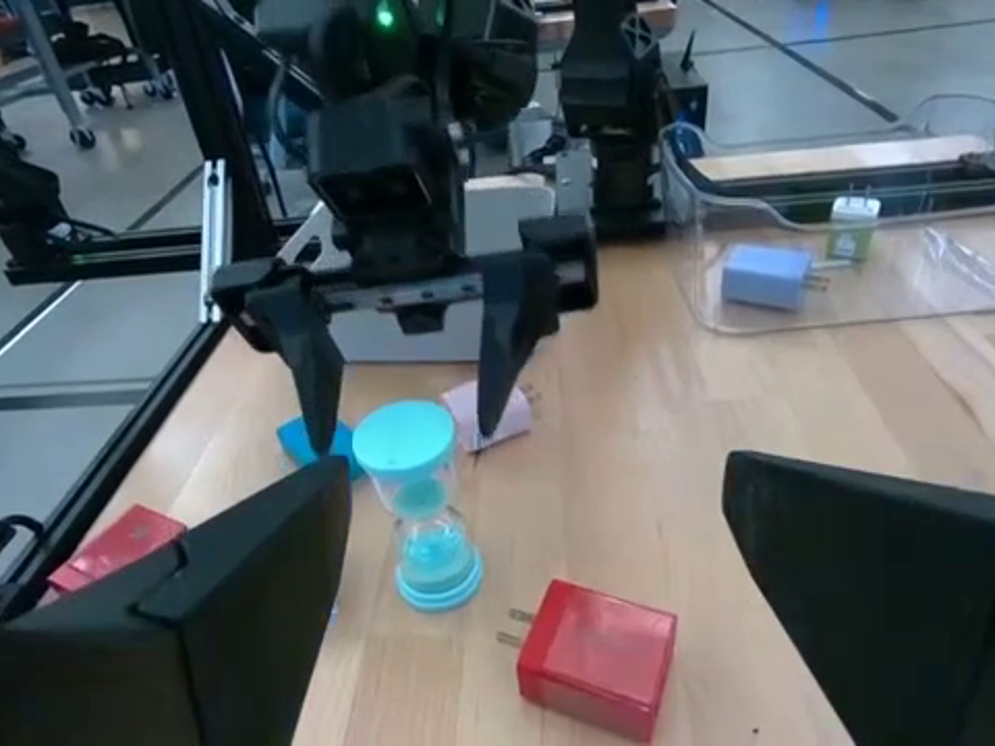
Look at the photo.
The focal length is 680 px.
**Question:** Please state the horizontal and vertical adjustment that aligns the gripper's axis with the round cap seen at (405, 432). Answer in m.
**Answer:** Move the gripper 0.044 m to the left and 0.070 m down.

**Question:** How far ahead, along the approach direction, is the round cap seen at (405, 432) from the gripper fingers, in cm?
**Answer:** 16.4 cm forward.

